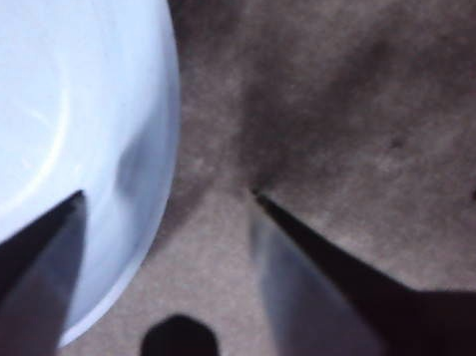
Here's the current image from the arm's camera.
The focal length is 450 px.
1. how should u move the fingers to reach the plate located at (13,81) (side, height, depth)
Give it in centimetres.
left by 5.5, up by 2.7, forward by 3.4
